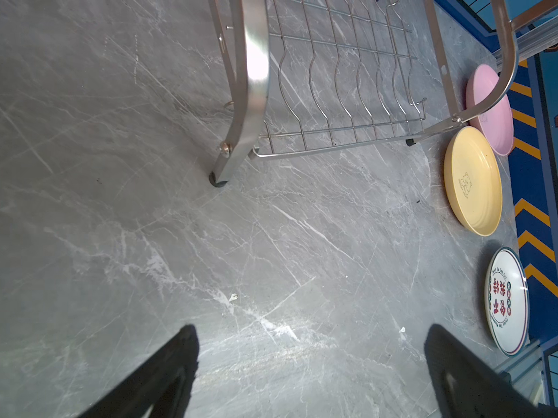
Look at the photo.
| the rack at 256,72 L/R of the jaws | Left |
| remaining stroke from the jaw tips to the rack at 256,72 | 5.3 cm |
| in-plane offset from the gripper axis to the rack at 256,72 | Left: 2.3 cm and up: 9.0 cm |
